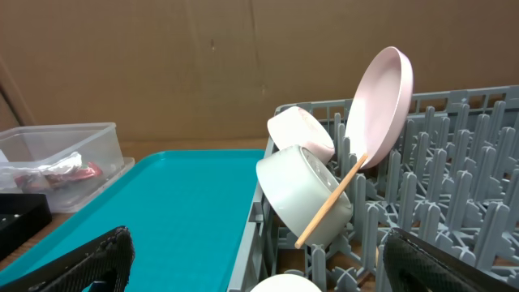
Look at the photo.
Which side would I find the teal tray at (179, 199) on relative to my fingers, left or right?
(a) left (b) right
(a) left
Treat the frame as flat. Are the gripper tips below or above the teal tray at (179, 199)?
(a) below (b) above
(a) below
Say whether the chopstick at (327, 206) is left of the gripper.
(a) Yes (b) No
(b) No
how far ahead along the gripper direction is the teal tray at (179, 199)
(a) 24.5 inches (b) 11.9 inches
(b) 11.9 inches
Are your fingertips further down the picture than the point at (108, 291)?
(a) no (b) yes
(a) no
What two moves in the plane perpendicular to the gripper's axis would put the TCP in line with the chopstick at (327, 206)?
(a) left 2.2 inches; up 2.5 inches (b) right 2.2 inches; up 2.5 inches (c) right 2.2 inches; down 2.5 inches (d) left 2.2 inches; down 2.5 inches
(c) right 2.2 inches; down 2.5 inches
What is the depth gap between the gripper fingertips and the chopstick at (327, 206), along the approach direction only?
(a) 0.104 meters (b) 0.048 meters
(a) 0.104 meters
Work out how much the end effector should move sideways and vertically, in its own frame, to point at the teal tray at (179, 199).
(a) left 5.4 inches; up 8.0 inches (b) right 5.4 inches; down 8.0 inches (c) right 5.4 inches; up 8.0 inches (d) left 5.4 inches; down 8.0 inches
(d) left 5.4 inches; down 8.0 inches
